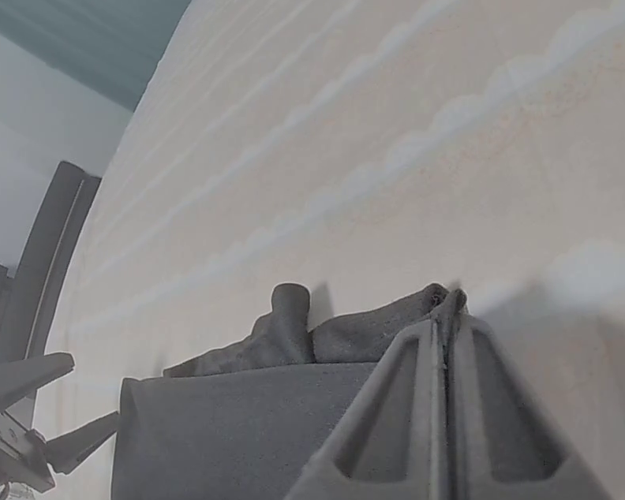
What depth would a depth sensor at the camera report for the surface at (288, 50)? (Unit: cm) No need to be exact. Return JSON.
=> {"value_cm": 31}
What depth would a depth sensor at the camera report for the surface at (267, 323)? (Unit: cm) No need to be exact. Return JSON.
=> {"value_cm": 18}
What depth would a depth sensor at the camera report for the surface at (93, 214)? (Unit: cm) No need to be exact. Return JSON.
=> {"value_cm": 91}
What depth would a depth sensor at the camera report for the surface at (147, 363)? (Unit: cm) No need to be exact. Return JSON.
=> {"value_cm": 34}
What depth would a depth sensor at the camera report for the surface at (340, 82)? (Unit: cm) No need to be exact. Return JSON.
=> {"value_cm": 23}
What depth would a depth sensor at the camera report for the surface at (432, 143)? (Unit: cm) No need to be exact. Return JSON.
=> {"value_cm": 15}
